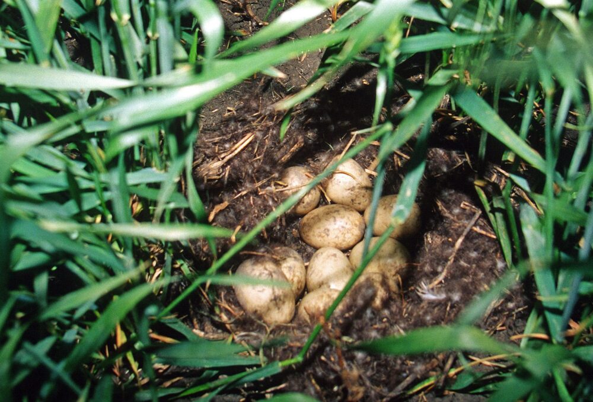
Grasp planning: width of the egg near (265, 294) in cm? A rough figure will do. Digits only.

4

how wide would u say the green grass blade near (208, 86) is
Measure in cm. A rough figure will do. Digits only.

1

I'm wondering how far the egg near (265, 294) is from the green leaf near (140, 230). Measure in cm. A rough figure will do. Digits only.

19

